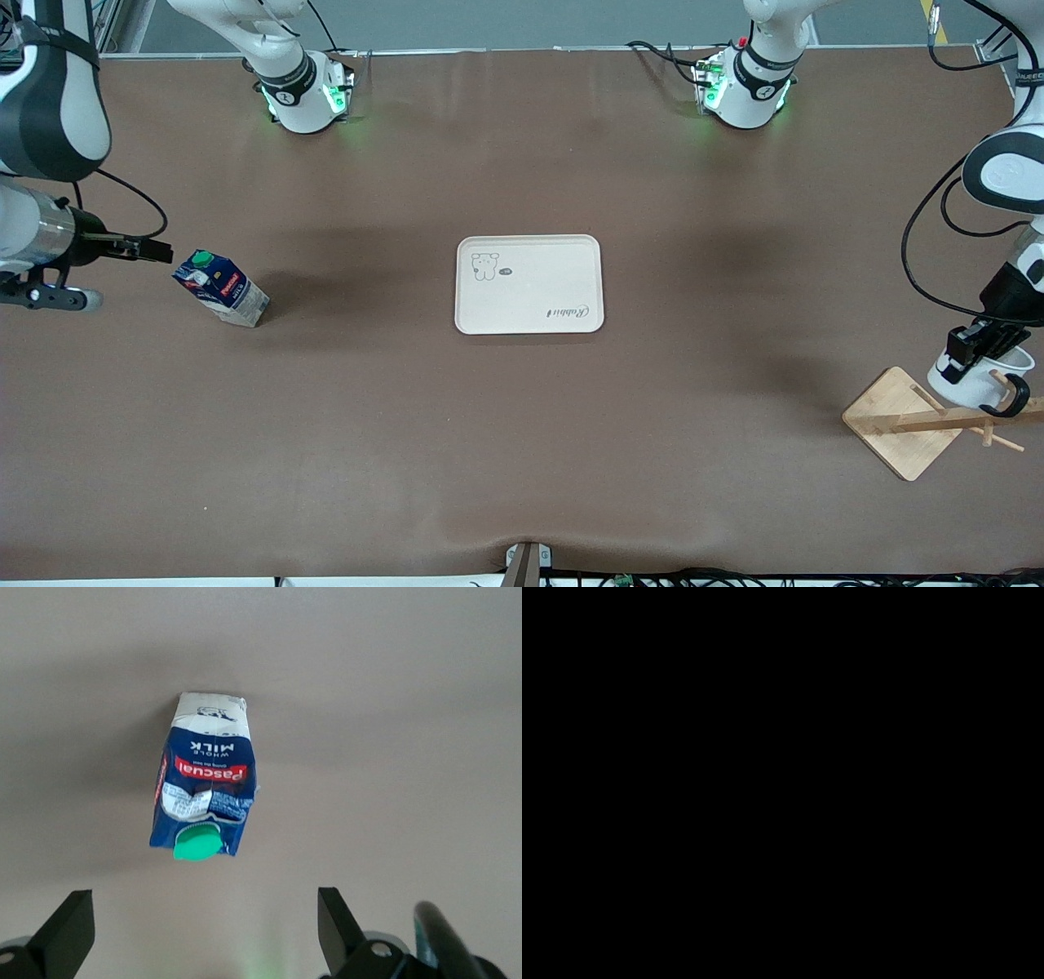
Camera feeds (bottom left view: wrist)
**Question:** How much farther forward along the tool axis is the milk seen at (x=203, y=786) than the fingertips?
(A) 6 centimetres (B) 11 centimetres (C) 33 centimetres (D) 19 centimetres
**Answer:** B

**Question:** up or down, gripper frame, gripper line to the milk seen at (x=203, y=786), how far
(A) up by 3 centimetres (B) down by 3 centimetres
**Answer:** A

